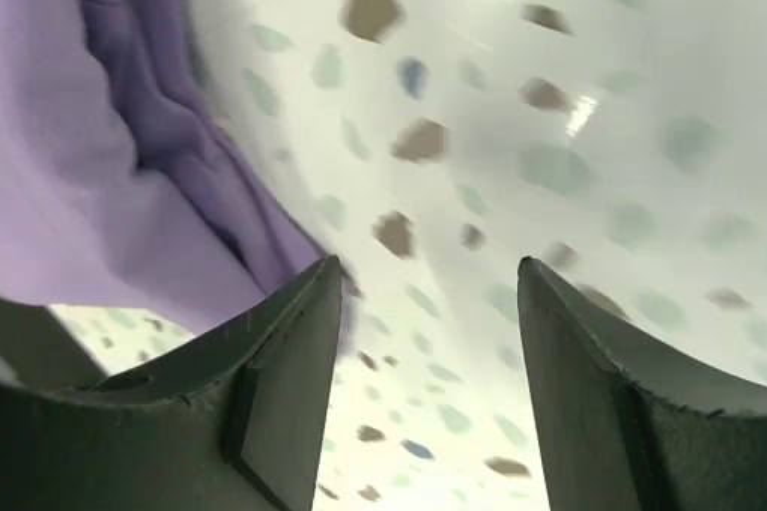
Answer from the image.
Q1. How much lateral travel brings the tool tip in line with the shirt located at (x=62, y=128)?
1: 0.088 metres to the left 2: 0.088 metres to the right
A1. 1

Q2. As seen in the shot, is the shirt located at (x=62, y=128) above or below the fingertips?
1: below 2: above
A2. 2

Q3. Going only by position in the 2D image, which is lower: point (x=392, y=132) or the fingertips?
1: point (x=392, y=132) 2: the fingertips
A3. 2

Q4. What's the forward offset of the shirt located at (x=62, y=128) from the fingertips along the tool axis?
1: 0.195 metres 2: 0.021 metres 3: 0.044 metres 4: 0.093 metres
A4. 2

